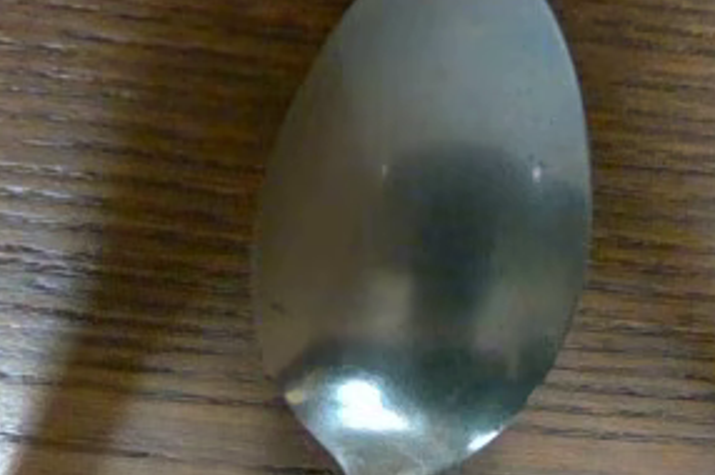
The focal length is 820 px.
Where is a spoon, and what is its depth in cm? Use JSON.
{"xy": [426, 196], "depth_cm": 6.7}
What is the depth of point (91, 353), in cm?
8.4
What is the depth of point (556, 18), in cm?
7.1
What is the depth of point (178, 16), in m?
0.070
